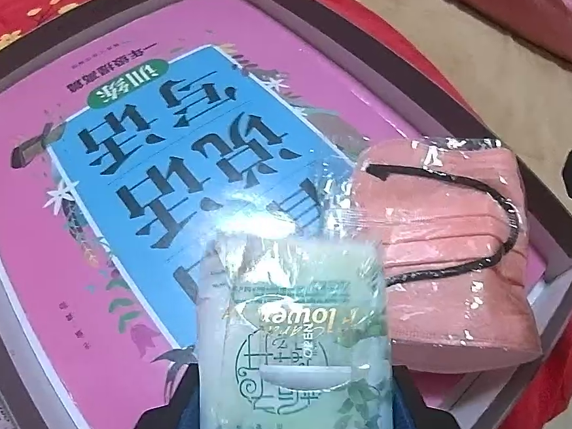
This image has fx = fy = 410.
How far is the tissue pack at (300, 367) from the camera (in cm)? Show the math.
True size ≈ 5.2 cm
Edges: (199, 370), (390, 365)
Apparent size = √((390 − 199)² + (370 − 365)²) = 191 px
Distance = focal length × true size / apparent size = 410 × 5.2 / 191 = 11.2 cm
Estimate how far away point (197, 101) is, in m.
0.194
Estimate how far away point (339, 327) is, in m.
0.110
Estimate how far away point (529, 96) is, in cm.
24.9
